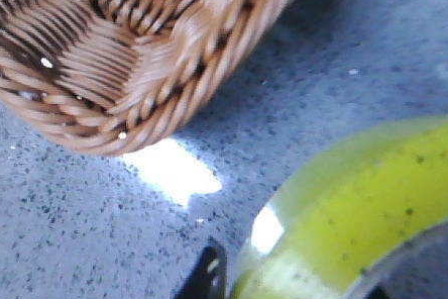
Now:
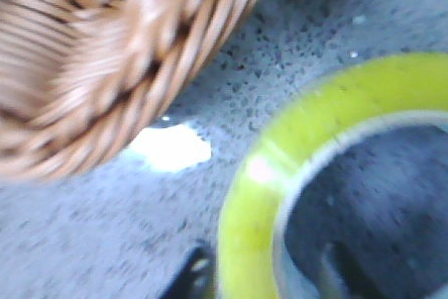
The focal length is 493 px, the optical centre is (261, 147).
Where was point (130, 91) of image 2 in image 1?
[182, 86]
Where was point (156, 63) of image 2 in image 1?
[202, 65]
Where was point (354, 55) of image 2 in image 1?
[352, 73]
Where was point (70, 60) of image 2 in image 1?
[132, 71]
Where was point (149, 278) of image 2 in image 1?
[182, 259]
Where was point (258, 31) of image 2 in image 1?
[276, 54]
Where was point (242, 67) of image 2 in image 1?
[263, 81]
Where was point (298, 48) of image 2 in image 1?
[308, 67]
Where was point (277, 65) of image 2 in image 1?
[290, 81]
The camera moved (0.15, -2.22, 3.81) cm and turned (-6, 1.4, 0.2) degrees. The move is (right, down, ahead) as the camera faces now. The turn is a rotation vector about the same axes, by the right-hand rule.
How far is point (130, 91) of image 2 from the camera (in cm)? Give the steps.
Same point in image 1: (182, 86)
Lens distortion: small
Corrected for the turn = (182, 86) rotated by (6, -1.4, -0.2) degrees = (168, 33)
Disparity in y = 33 - 91 = -58 px
Pixels from centre = 33 - 147 = -114 px
Depth = (focal length * move down - pixels from centre * move ahead) / disparity = (493 * (-2.22) - (-114) * 3.81) / (-58) = (-1094.46 - (-434.34)) / (-58) = -660.12 / (-58) = 11.4 cm
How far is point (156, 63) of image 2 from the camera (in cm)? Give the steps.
Same point in image 1: (202, 65)
Lens distortion: small
Corrected for the turn = (202, 65) rotated by (6, -1.4, -0.2) degrees = (188, 11)
Disparity in y = 11 - 63 = -52 px
Pixels from centre = 11 - 147 = -136 px
Depth = (focal length * move down - pixels from centre * move ahead) / disparity = (493 * (-2.22) - (-136) * 3.81) / (-52) = (-1094.46 - (-518.16)) / (-52) = -576.3 / (-52) = 11.1 cm
